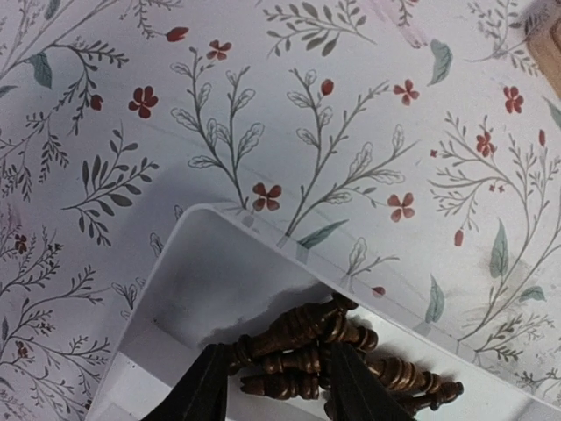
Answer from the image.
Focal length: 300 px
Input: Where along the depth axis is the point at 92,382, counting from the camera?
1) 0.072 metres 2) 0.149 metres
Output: 2) 0.149 metres
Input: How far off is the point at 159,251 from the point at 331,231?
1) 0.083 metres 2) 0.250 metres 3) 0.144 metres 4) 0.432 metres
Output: 1) 0.083 metres
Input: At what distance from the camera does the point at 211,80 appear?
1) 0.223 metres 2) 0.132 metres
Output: 2) 0.132 metres
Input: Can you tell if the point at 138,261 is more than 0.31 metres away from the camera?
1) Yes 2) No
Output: 2) No
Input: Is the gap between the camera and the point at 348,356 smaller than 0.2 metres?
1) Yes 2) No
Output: 1) Yes
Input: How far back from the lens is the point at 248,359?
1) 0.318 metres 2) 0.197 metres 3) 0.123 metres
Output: 3) 0.123 metres
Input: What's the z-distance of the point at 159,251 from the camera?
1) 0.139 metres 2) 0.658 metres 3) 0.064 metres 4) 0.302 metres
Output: 1) 0.139 metres
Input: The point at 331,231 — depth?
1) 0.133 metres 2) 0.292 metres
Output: 1) 0.133 metres
